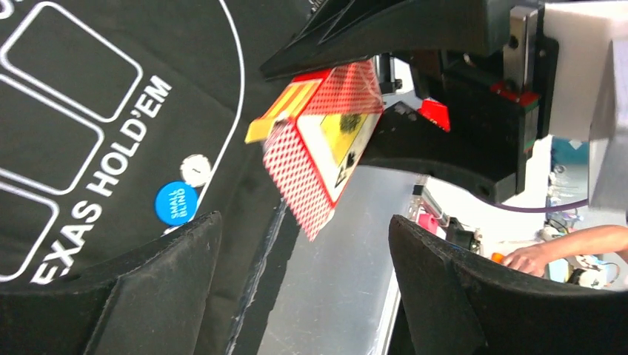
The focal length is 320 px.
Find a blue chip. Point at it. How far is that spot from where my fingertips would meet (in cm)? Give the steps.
Where the fingertips would meet: pixel (303, 218), depth ≈ 14.9 cm
Blue chip: pixel (177, 196), depth ≈ 36.7 cm
Forward = object depth - fingertip depth = 36.7 - 14.9 = 21.8 cm
Right of the fingertips ≈ -14.8 cm
Down from the fingertips ≈ 0.1 cm
Straight-line distance = sqrt(forward^2 + right^2 + down^2) = sqrt(21.8^2 + (-14.8)^2 + 0.1^2) = 26.3 cm
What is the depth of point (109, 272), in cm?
8.0
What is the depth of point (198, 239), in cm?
11.9
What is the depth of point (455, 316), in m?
0.081
